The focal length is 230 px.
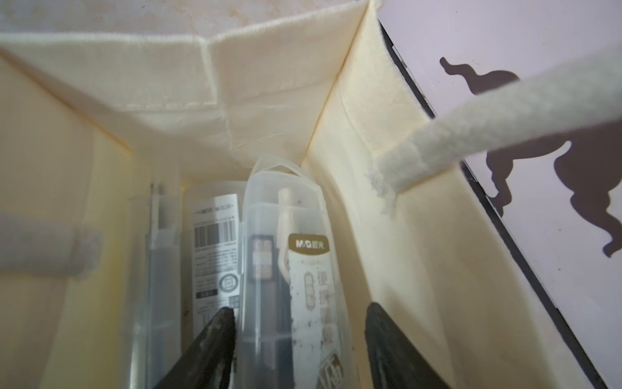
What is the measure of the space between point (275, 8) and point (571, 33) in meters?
0.30

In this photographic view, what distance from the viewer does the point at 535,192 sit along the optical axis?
26.8 cm

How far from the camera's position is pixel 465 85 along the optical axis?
11.43 inches

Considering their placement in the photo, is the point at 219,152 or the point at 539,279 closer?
the point at 219,152

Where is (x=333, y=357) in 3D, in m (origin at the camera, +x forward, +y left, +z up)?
(0.089, -0.008, -0.057)

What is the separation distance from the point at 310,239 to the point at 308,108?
6.4cm

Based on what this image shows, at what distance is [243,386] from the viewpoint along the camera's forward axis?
8.1cm

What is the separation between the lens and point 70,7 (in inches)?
8.39

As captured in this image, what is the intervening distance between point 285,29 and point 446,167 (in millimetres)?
72

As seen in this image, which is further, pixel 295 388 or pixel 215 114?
pixel 215 114

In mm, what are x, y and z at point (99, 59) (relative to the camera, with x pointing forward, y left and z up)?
(63, 62, 36)

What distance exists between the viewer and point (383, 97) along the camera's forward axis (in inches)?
3.58

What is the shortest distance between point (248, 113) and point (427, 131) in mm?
76

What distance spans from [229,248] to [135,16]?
0.900ft

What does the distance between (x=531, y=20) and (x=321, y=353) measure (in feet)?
1.08

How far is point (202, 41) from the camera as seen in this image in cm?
7.1

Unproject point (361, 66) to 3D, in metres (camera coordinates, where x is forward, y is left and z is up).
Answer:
(0.095, -0.021, 0.049)

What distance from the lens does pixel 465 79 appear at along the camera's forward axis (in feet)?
0.95

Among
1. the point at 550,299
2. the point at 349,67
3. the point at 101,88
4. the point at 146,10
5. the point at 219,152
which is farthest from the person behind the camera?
the point at 550,299

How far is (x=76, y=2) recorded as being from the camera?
8.52 inches

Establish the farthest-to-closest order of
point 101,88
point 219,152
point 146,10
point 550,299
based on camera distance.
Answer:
point 550,299
point 146,10
point 219,152
point 101,88

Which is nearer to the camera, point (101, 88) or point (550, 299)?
point (101, 88)

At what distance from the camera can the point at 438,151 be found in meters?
0.08
